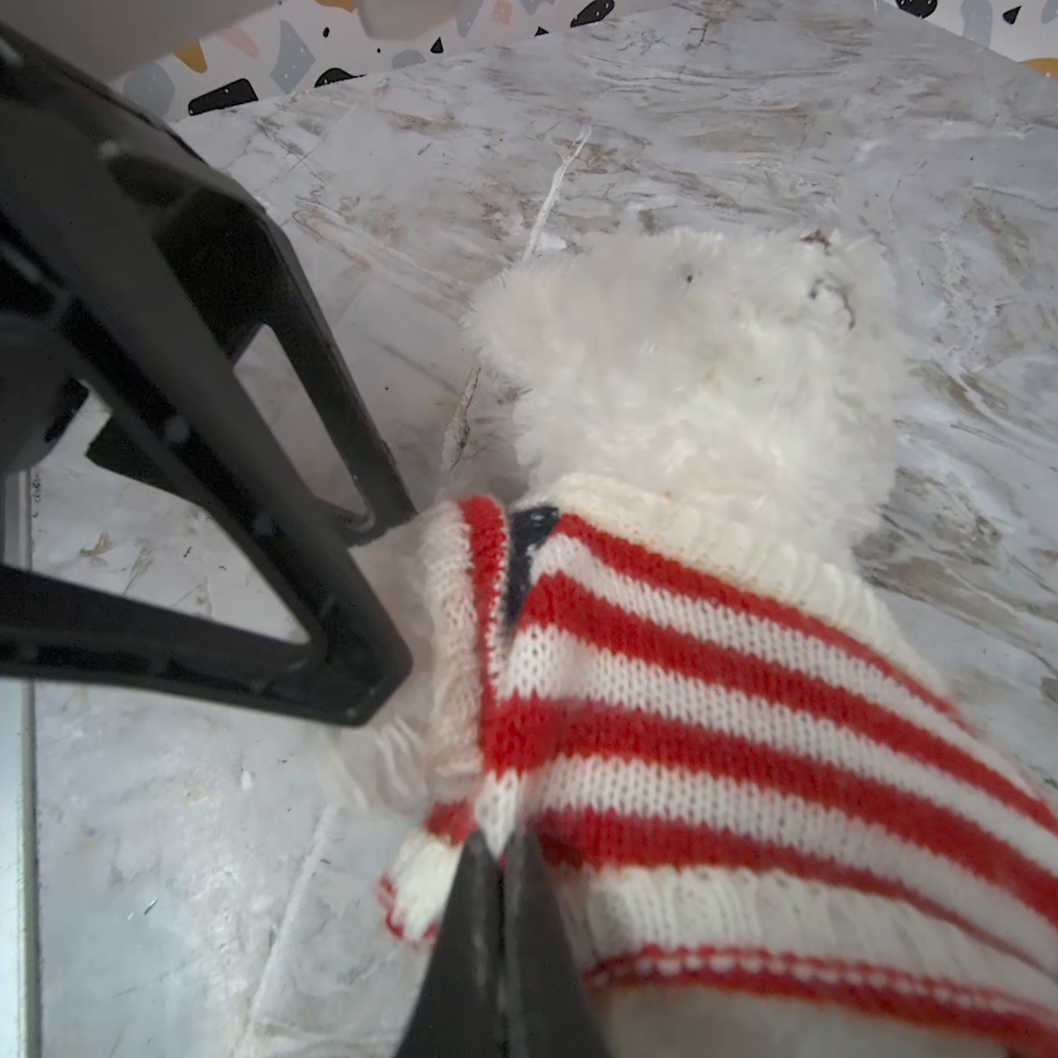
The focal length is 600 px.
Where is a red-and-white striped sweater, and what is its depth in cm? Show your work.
Location: (693, 707)
Endpoints: (720, 988), (793, 549)
Apparent size = √((793 − 720)² + (988 − 549)²) = 445 px
Actual size ≈ 7.3 cm
Distance = focal length × actual size / apparent size = 600 × 7.3 / 445 = 9.8 cm
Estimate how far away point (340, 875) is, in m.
0.173
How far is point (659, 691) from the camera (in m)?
0.102
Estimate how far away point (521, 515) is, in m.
0.119
